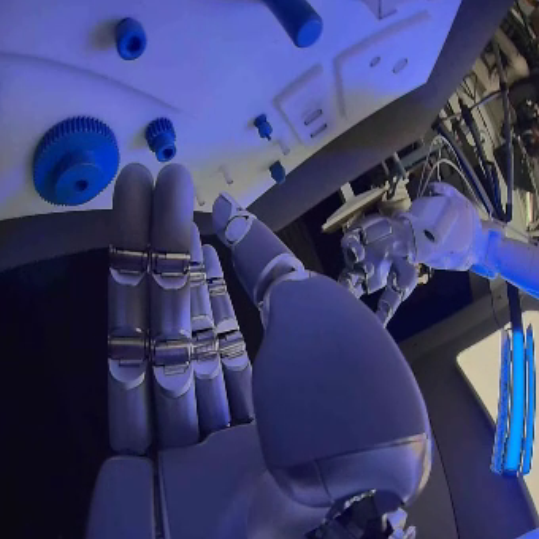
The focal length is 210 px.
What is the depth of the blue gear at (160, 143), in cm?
12.5
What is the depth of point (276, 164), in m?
0.277
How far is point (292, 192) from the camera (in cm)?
44.7
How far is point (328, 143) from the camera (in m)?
0.303
